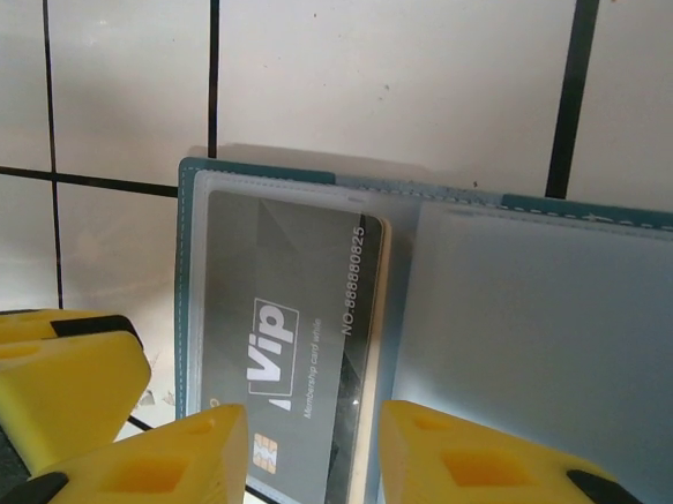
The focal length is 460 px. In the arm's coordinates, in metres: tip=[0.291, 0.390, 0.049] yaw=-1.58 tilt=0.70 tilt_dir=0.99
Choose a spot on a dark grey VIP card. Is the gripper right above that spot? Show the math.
Dark grey VIP card: pixel (282, 288)
Spot straight below the gripper: (370, 386)
Offset right in the picture ≈ -0.024 m
Offset up in the picture ≈ 0.023 m
Picture right, in the arm's axes = (cos(yaw), sin(yaw)) = (cos(-1.58), sin(-1.58)) = (-0.009, -1.000)
Picture up, in the arm's axes = (-sin(yaw), cos(yaw)) = (1.000, -0.009)
Move = offset right · picture right + offset up · picture up = -0.024 · (-0.009, -1.000) + 0.023 · (1.000, -0.009) = (0.023, 0.024) m
New position = tip + move = (0.291, 0.390) + (0.023, 0.024) = (0.314, 0.414) m
Distance to move = √(0.023² + 0.024²) = 0.033 m
Lined up (within 0.02 m)? 0.033 ≥ 0.02, so no
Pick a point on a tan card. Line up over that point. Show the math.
Tan card: pixel (378, 310)
Spot straight below the gripper: (370, 386)
Offset right in the picture ≈ 0.003 m
Offset up in the picture ≈ 0.020 m
Picture right, in the arm's axes = (cos(yaw), sin(yaw)) = (cos(-1.58), sin(-1.58)) = (-0.009, -1.000)
Picture up, in the arm's axes = (-sin(yaw), cos(yaw)) = (1.000, -0.009)
Move = offset right · picture right + offset up · picture up = 0.003 · (-0.009, -1.000) + 0.020 · (1.000, -0.009) = (0.020, -0.003) m
New position = tip + move = (0.291, 0.390) + (0.020, -0.003) = (0.311, 0.387) m
Distance to move = √(0.020² + (-0.003)²) = 0.02022 m
Already lined up (within 0.02 m)? 0.02022 ≥ 0.02, so no
